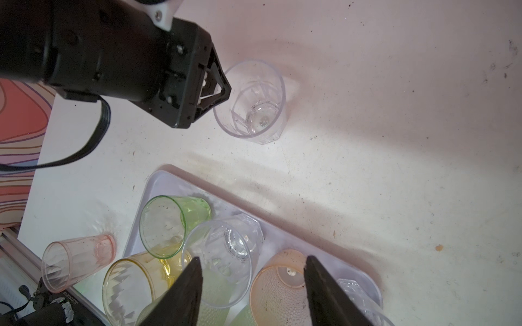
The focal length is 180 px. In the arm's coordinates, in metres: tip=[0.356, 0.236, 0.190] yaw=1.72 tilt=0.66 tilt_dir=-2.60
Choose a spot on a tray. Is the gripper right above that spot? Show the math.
Tray: pixel (158, 180)
Where the gripper would land: (288, 218)
Offset right in the picture: about -0.236 m
Offset up in the picture: about 0.052 m
Picture right, in the arm's axes = (cos(yaw), sin(yaw)) = (cos(1.72), sin(1.72)) = (-0.149, 0.989)
Picture up, in the arm's axes = (-sin(yaw), cos(yaw)) = (-0.989, -0.149)
Move = offset right * picture right + offset up * picture up = -0.236 * (-0.149, 0.989) + 0.052 * (-0.989, -0.149) = (-0.016, -0.241) m
Goal = tip + move = (0.356, 0.236) + (-0.016, -0.241) = (0.340, -0.005) m
Length of the move = sqrt((-0.016)^2 + (-0.241)^2) = 0.242 m
Lined up (within 0.02 m)? 0.242 >= 0.02, so no
